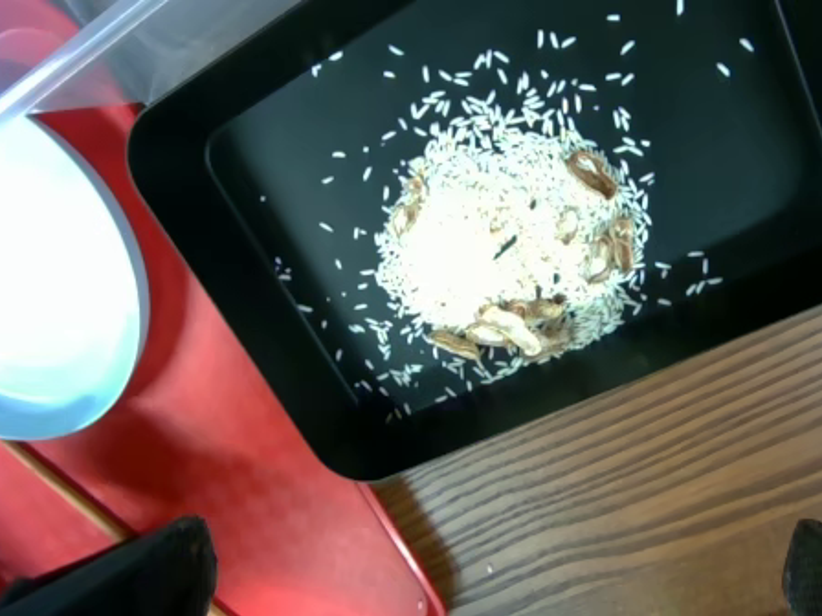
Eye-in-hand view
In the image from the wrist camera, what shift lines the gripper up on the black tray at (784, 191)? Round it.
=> That's 12 centimeters right and 2 centimeters up.
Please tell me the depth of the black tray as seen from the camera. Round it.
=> That's 25 centimeters.
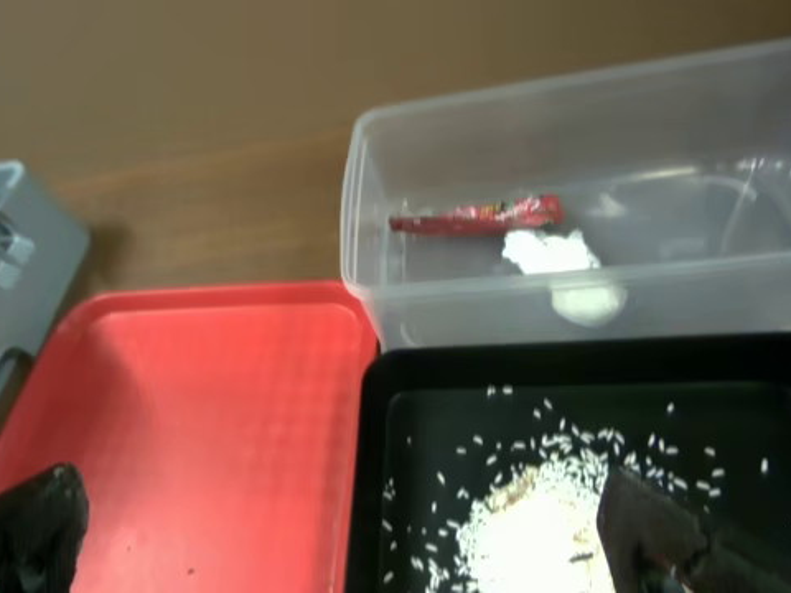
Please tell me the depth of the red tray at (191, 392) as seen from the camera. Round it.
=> That's 42 centimeters.
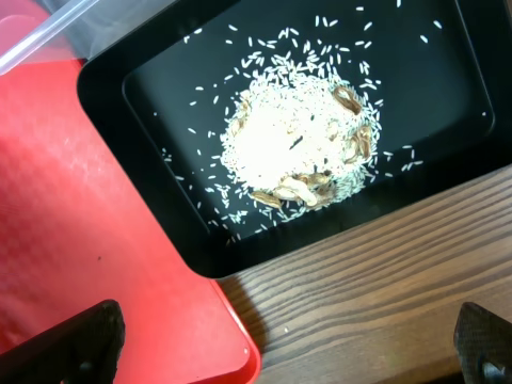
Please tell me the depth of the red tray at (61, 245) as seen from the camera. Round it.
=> That's 34 centimeters.
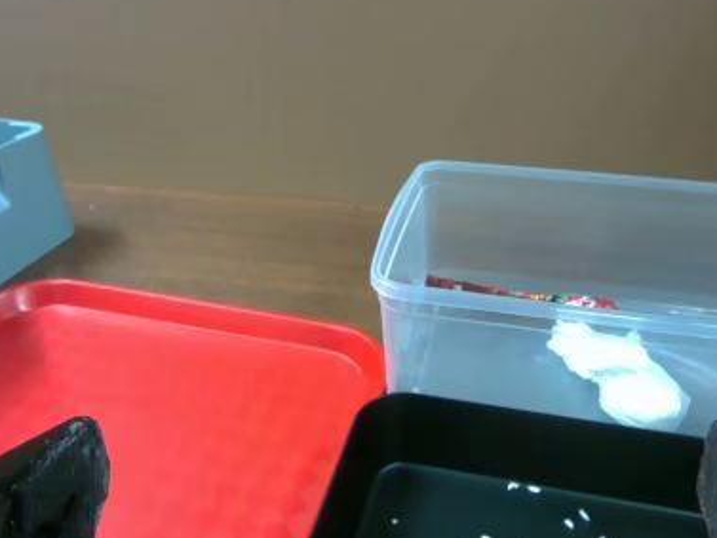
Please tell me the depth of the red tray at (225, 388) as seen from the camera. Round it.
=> That's 38 centimeters.
